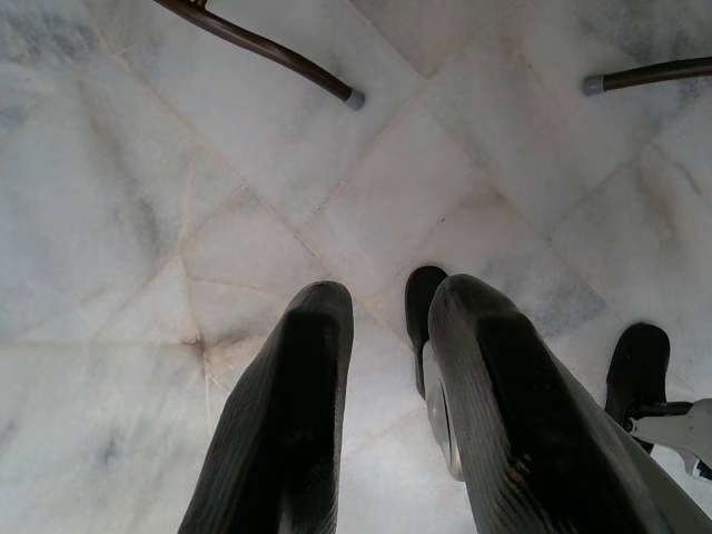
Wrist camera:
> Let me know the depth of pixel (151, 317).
approximately 69.5 cm
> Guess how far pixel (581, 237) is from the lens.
approximately 65.7 cm
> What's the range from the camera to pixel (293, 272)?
approximately 67.7 cm
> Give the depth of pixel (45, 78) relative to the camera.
approximately 69.6 cm
